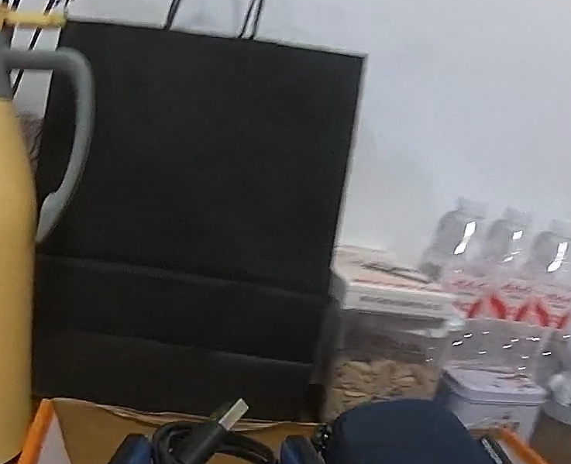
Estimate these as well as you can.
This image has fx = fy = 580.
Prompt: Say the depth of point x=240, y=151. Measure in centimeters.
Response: 46.9 cm

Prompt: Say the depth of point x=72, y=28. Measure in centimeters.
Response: 44.2 cm

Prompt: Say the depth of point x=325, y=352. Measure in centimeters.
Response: 52.3 cm

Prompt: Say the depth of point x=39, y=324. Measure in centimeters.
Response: 46.4 cm

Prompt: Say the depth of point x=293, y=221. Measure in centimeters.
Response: 47.8 cm

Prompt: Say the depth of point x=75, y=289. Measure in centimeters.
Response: 46.5 cm

